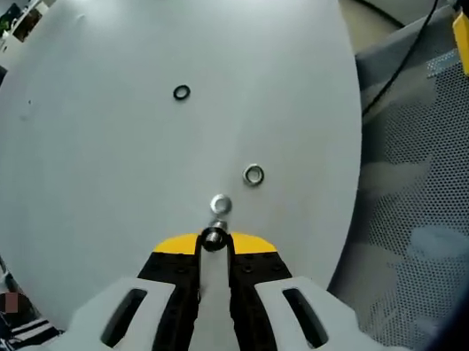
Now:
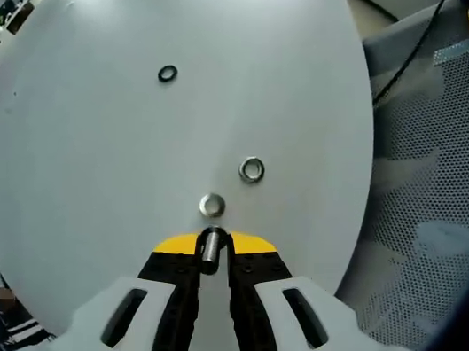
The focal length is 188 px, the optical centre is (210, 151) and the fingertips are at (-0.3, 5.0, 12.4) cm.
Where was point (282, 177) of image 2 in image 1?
[280, 182]
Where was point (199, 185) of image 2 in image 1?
[207, 191]
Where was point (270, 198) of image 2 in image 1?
[270, 200]
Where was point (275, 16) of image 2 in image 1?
[276, 33]
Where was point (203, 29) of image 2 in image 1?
[210, 48]
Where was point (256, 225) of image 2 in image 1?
[258, 226]
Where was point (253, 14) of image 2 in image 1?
[255, 31]
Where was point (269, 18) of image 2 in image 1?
[271, 34]
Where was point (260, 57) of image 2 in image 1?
[261, 74]
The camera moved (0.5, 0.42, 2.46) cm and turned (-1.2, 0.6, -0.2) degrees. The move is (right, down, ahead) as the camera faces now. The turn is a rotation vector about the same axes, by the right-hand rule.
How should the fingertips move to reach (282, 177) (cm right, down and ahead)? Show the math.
Match in image 1: (280, 182)
Lens distortion: small
Corrected for the turn = (280, 182) rotated by (1.2, -0.6, 0.2) degrees = (277, 178)
Disparity in x = 277 - 282 = -5 px, too small to triangulate
Depth ≈ 13.7 cm
Right of the camera ≈ 5.5 cm
Down from the camera ≈ 2.1 cm
From the fingertips = (right, down, depth) - fingertips = (5.5, 2.1, 13.7) - (-0.3, 5.0, 12.4) = (5.8, -2.9, 1.3) cm
Between the fingers? no
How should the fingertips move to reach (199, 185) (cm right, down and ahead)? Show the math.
Match in image 1: (207, 191)
Lens distortion: small
Corrected for the turn = (207, 191) rotated by (1.2, -0.6, 0.2) degrees = (205, 187)
Disparity in x = 205 - 199 = 6 px, too small to triangulate
Depth ≈ 14.3 cm
Right of the camera = (x - centre x) · depth / focal length = (199 - 210) · 14.3 / 188 = -0.8 cm
Down from the camera = (y - centre y) · depth / focal length = (185 - 151) · 14.3 / 188 = 2.6 cm
From the fingertips = (right, down, depth) - fingertips = (-0.8, 2.6, 14.3) - (-0.3, 5.0, 12.4) = (-0.5, -2.4, 1.9) cm
Between the fingers? no
